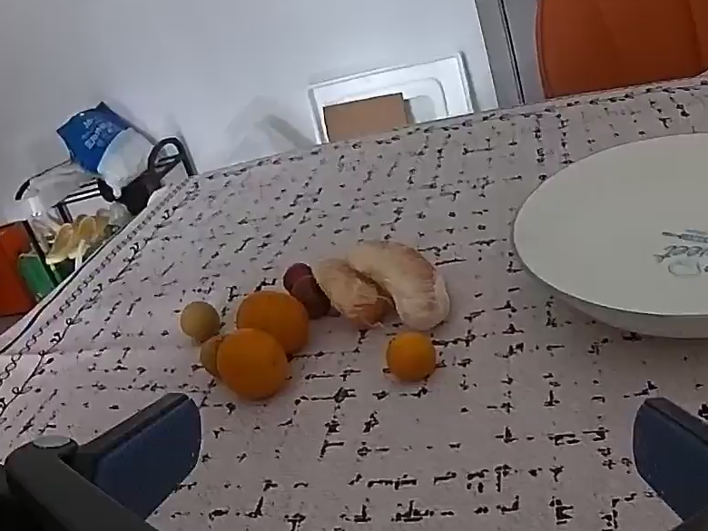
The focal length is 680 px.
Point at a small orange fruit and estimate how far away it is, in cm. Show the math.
Pixel: (270, 309)
Edge pixels: (244, 299), (308, 335)
Span in the image = sqrt((308 - 244)**2 + (335 - 299)**2) = 73 px
Physical span ~ 4.4 cm
Depth = focal length * physical span / span in the image = 680 * 4.4 / 73 = 41.0 cm
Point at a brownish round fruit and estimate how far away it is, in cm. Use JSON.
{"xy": [204, 318], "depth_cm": 43.0}
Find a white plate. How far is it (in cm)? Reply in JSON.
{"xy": [673, 235], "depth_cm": 39.3}
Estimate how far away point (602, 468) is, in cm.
26.1
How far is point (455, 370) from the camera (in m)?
0.34
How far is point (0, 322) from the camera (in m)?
2.40
